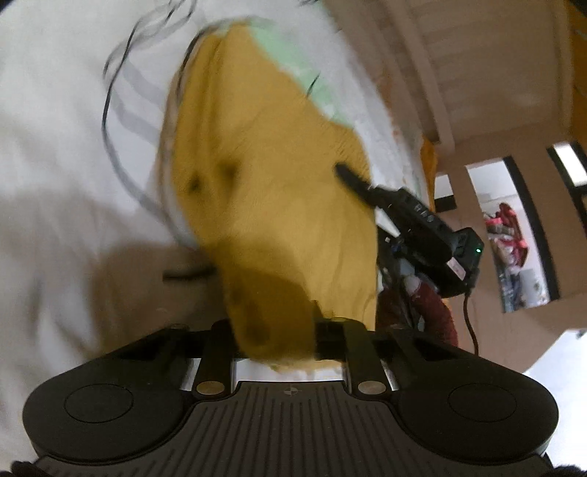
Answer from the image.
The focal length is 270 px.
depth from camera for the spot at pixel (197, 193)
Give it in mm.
It's 104 millimeters away.
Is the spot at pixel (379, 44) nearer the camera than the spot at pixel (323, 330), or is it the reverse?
The spot at pixel (323, 330) is closer.
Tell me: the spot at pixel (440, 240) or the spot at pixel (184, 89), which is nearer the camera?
That's the spot at pixel (184, 89).
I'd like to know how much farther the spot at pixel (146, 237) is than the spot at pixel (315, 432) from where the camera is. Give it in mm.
Looks like 43 millimeters.
